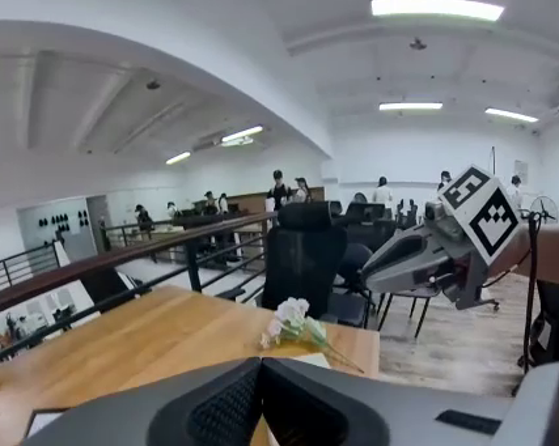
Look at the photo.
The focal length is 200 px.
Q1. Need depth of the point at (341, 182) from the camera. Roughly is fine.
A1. 5.0 m

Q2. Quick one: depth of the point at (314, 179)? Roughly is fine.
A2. 5.2 m

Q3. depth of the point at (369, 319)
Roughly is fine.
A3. 1.7 m

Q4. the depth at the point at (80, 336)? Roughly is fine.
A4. 0.4 m

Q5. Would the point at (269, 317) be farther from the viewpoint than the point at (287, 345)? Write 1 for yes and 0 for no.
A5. 1

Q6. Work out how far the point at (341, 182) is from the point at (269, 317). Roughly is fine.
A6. 4.8 m

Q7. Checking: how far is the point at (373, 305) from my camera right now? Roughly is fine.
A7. 1.8 m

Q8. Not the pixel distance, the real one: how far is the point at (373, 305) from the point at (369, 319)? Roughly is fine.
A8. 0.2 m

